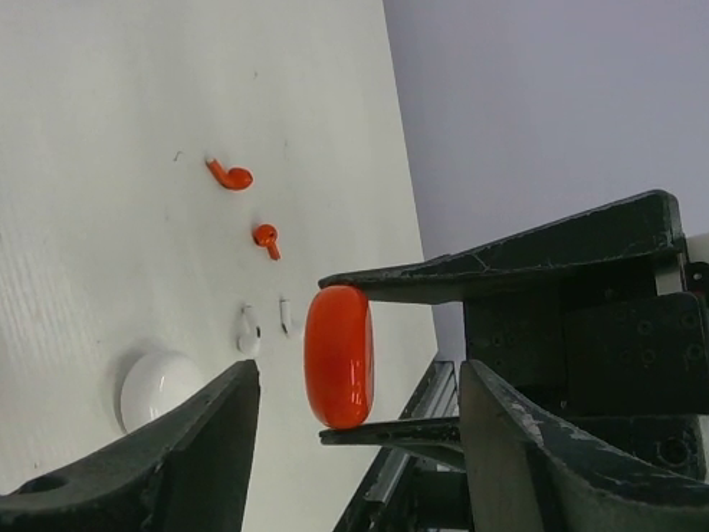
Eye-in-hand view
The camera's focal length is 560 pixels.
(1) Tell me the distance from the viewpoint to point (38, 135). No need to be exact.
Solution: ~24 centimeters
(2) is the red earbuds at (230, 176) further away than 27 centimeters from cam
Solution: yep
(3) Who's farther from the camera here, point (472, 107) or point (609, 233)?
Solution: point (472, 107)
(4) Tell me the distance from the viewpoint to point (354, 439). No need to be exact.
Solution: ~19 centimeters
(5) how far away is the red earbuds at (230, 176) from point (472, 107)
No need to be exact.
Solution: ~54 centimeters
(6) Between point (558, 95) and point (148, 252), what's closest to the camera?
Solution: point (148, 252)
